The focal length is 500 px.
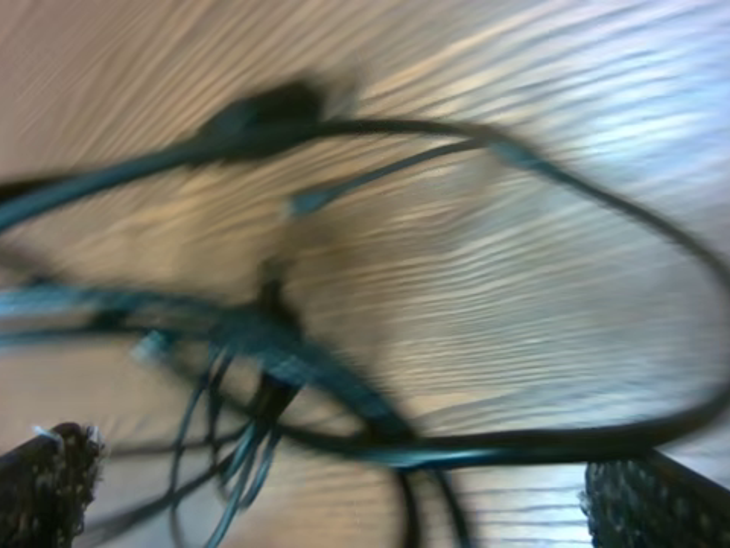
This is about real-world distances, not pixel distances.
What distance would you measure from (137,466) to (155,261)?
0.204 meters

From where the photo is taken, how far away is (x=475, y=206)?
0.234 m

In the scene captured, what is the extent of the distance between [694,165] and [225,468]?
0.350 m

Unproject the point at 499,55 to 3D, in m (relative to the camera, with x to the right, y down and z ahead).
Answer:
(0.059, -0.096, 0.217)

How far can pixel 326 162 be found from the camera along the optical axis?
27.5cm

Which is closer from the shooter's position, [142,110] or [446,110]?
[446,110]

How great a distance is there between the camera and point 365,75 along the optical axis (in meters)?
0.253

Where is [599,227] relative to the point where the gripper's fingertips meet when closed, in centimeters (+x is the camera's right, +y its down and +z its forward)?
(10.1, -5.4, 11.2)

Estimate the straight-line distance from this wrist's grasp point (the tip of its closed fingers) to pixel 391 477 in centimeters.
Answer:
21.2

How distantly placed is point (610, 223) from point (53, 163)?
0.457 meters

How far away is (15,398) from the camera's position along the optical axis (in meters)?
0.576

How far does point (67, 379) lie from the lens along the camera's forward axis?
49.3 cm

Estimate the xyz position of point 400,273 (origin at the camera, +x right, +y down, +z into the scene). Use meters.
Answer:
(0.019, 0.000, 0.262)

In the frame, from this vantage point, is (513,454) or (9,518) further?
(513,454)

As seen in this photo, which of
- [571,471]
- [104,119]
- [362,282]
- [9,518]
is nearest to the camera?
[9,518]

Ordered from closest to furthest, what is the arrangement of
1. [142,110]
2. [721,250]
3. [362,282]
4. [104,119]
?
[721,250]
[362,282]
[142,110]
[104,119]

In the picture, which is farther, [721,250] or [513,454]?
[513,454]

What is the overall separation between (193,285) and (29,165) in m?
0.253

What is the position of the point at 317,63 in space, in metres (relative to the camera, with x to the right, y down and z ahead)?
(-0.026, -0.115, 0.268)

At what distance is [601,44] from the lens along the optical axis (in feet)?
0.642

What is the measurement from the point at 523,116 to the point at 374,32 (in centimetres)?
8.8

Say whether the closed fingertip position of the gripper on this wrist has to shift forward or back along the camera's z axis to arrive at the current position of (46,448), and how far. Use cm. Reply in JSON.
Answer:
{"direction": "back", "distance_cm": 1.8}

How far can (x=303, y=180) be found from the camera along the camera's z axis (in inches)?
11.27

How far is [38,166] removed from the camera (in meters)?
0.453

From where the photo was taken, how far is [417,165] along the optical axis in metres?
0.246

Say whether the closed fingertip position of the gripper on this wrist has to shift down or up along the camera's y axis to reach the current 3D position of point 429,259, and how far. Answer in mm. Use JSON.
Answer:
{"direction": "up", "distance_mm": 42}

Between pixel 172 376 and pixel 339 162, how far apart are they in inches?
9.19
